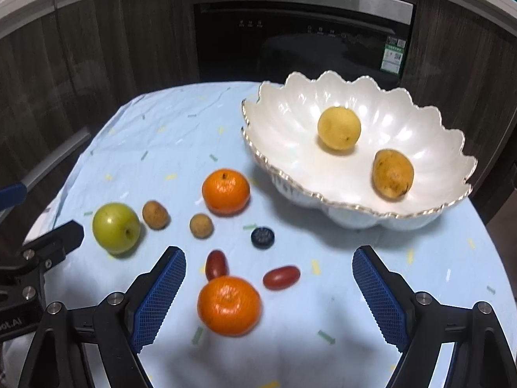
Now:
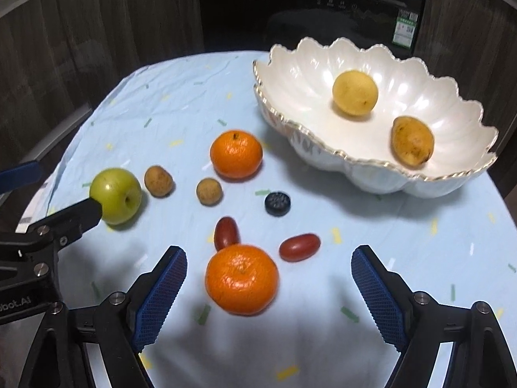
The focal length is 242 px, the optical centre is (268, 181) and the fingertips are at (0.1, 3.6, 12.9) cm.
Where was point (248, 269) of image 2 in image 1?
[234, 298]
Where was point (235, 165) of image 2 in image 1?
[225, 202]
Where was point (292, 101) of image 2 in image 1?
[279, 137]
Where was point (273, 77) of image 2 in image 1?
[261, 114]
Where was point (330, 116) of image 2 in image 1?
[315, 152]
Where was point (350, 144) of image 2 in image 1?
[332, 180]
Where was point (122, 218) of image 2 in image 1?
[123, 248]
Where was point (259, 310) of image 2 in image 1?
[243, 333]
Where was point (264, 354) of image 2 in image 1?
[248, 370]
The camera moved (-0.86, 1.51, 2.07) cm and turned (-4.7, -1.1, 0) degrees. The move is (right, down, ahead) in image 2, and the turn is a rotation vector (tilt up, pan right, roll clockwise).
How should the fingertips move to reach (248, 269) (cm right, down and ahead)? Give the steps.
In image 1: (234, 298)
Lens distortion: too large to triangulate
Estimated depth ≈ 13.0 cm
Right of the camera ≈ -1.1 cm
Down from the camera ≈ 4.9 cm
Offset = (right, down, depth) − fingertips = (-1.1, 4.9, 13.0) − (0.1, 3.6, 12.9) = (-1.2, 1.3, 0.1) cm
Between the fingers? maybe
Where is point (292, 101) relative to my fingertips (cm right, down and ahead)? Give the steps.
In image 1: (279, 137)
Lens distortion: too large to triangulate
Estimated depth ≈ 27.6 cm
Right of the camera ≈ 2.8 cm
Down from the camera ≈ -9.5 cm
Offset = (right, down, depth) − fingertips = (2.8, -9.5, 27.6) − (0.1, 3.6, 12.9) = (2.7, -13.1, 14.7) cm
Between the fingers? no
